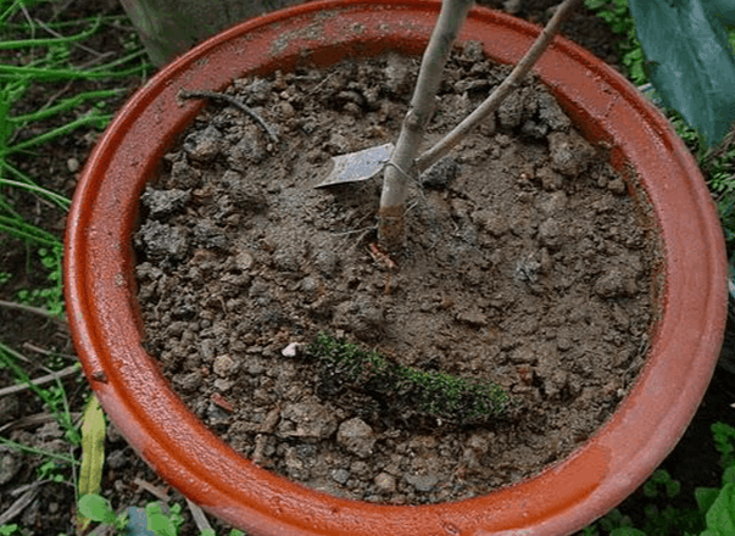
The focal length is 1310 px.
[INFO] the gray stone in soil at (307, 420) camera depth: 736 mm
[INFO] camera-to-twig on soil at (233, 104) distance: 827 mm
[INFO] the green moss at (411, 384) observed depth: 741 mm
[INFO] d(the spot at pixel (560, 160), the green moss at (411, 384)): 176 mm
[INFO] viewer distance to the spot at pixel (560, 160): 808 mm
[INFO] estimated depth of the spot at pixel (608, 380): 753 mm
